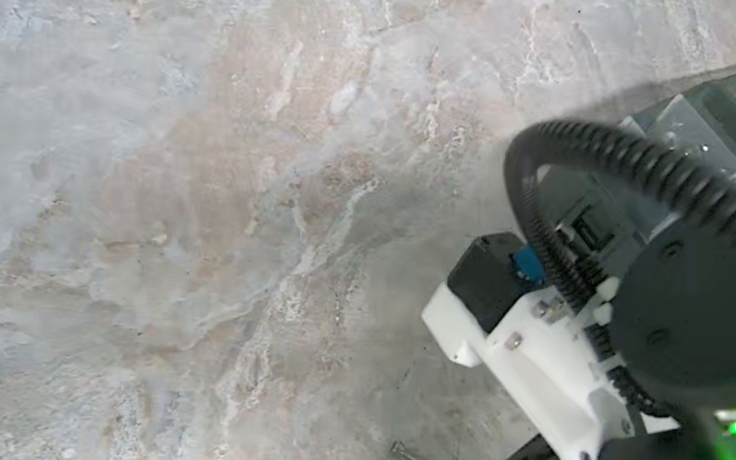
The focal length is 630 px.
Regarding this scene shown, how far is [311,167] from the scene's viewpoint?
42.9 cm

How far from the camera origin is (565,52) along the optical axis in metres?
0.57

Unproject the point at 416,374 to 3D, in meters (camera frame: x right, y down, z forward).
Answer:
(0.029, 0.082, 0.373)

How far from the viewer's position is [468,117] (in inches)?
19.47

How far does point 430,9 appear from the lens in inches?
21.55

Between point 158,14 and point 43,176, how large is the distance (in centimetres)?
14.7

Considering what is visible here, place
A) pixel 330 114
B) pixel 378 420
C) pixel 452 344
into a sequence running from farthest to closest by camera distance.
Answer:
pixel 330 114
pixel 378 420
pixel 452 344

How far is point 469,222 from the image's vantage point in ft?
1.45

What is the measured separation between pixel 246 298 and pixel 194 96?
0.474ft

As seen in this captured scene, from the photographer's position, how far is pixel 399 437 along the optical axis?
351mm

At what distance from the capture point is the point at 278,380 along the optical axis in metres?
0.35

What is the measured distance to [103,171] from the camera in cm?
38.5

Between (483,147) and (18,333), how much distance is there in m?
0.33

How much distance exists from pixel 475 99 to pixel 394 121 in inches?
3.12

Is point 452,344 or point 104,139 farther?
point 104,139

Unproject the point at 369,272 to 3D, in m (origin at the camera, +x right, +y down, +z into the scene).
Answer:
(0.001, 0.027, 0.400)

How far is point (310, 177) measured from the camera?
424 mm

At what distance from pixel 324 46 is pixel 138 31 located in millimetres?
133

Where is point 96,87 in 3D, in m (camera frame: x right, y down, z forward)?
(-0.174, -0.084, 0.413)

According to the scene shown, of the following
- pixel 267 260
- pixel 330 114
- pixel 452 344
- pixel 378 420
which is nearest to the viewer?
pixel 452 344
